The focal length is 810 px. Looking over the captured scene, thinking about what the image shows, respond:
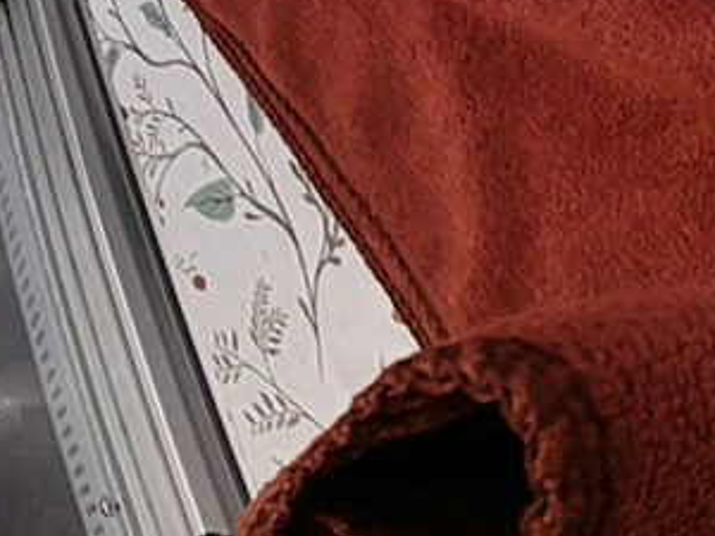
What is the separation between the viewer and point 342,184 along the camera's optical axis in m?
0.224

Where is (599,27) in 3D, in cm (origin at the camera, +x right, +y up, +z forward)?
(4.8, 4.5, 14.8)

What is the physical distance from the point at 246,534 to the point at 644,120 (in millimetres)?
111

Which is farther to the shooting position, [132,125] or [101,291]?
[101,291]

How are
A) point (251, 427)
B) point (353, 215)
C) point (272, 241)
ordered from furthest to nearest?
point (251, 427) → point (272, 241) → point (353, 215)

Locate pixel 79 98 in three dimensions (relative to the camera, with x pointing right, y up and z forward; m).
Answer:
(-0.132, 0.079, 0.364)

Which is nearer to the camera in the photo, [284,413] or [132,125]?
[284,413]

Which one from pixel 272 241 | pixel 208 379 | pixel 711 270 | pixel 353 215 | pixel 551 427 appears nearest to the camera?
pixel 551 427

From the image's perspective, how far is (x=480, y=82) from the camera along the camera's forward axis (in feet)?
0.595

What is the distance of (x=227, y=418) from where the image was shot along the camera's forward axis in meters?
0.291

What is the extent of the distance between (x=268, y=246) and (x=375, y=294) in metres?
0.051

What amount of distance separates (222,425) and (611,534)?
0.768 feet

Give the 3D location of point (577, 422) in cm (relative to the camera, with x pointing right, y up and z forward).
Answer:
(2.0, -1.4, 7.0)

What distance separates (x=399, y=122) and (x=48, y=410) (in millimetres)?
322

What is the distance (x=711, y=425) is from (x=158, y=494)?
0.301m

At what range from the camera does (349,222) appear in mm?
224

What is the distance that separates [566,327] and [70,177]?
1.129 ft

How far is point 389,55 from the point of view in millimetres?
201

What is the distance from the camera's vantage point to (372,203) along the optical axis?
21.3 cm

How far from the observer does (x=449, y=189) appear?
0.631ft

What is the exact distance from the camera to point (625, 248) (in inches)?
6.24

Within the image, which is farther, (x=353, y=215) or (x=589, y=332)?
(x=353, y=215)

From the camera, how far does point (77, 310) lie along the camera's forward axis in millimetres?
384
